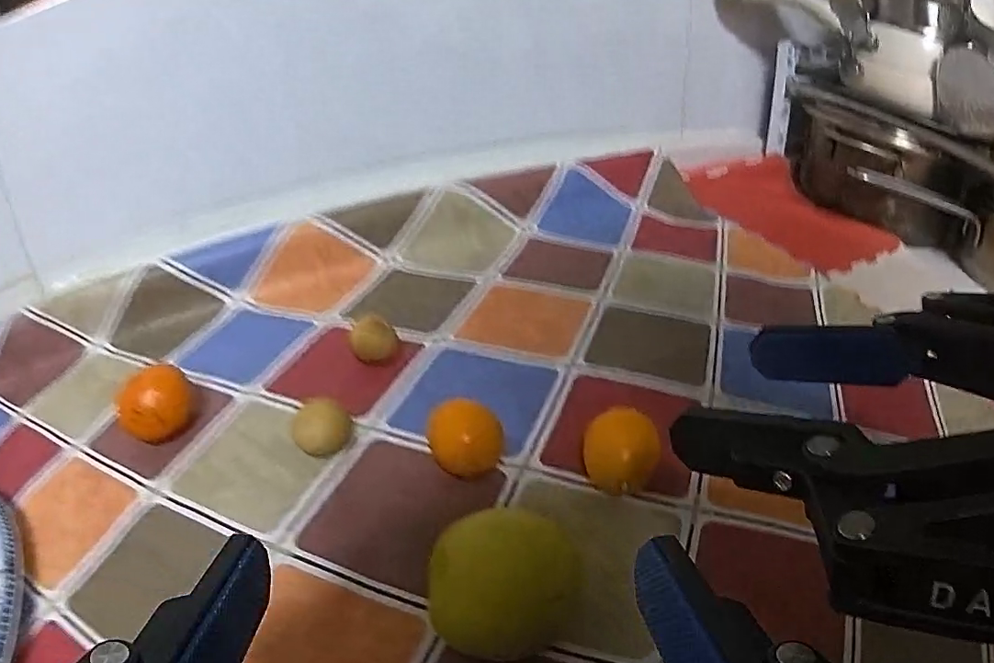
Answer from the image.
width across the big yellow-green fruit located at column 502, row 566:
46 millimeters
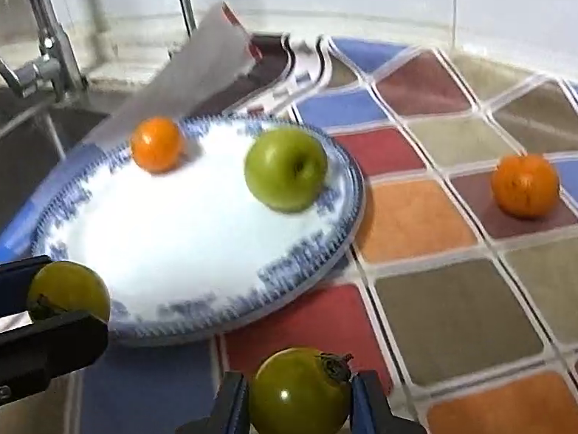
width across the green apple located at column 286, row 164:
48 millimeters
